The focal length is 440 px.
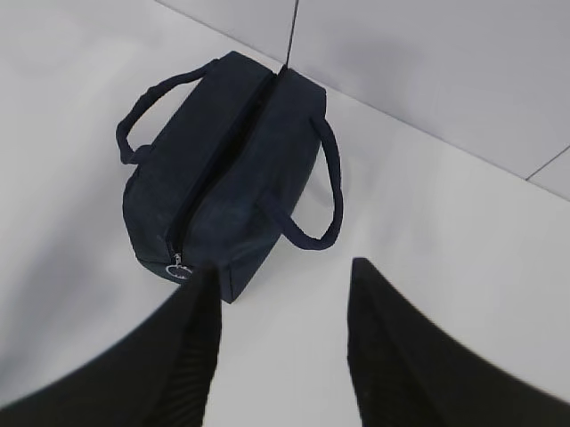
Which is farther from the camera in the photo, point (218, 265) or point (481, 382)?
point (218, 265)

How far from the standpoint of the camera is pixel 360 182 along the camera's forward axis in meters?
0.618

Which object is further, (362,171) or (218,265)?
(362,171)

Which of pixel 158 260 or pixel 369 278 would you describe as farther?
pixel 158 260

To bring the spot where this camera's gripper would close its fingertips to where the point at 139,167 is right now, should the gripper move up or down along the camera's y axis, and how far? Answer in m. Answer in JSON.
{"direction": "up", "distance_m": 0.053}

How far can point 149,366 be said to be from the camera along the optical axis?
7.0 cm

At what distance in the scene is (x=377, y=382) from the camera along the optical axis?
0.292ft

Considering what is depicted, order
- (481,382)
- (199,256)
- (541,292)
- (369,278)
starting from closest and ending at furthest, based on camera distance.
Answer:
(481,382) → (369,278) → (199,256) → (541,292)

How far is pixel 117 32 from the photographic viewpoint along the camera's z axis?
2.232 feet

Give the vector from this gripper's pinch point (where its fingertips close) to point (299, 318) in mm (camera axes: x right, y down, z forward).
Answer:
(17, 121, 408)

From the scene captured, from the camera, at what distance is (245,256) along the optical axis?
17.58 inches

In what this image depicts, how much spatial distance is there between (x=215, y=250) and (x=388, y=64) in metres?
0.356

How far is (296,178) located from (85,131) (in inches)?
13.09

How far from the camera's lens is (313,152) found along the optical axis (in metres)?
0.476

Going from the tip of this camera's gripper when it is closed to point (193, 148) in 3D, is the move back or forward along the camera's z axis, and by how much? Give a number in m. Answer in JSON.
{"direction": "forward", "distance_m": 0.292}

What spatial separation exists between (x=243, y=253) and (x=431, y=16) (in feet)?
1.111

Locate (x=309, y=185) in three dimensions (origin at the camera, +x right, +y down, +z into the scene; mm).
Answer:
(32, -17, 614)

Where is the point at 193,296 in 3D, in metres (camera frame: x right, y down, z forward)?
(-0.020, 0.021, 0.094)

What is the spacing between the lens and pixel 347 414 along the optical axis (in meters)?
0.489

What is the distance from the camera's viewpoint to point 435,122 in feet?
2.075

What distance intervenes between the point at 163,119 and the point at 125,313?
0.882 ft

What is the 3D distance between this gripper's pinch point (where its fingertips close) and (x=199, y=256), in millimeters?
302

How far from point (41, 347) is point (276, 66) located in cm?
49.4

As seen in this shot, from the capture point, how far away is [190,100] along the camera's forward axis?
42.9 centimetres

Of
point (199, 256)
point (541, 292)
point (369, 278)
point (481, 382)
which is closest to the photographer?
point (481, 382)

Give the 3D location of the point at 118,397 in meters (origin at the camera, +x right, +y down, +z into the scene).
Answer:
(-0.023, 0.028, 0.062)

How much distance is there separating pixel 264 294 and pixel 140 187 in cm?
21.9
